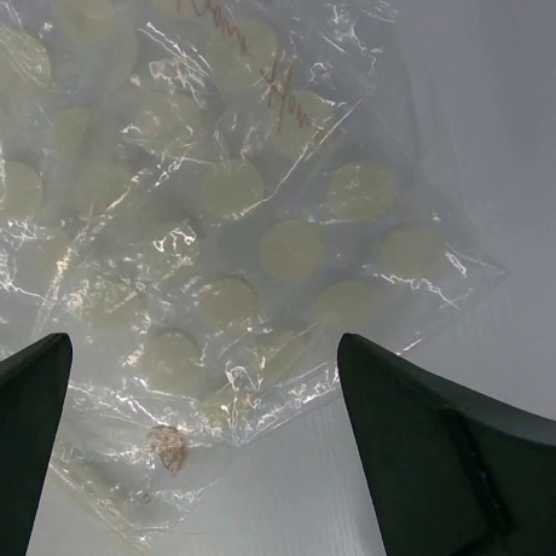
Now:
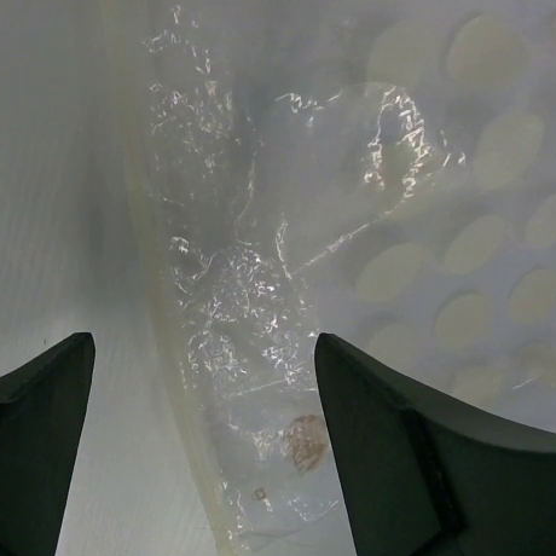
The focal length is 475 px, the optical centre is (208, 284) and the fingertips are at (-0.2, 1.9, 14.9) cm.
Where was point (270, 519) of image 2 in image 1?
[157, 515]
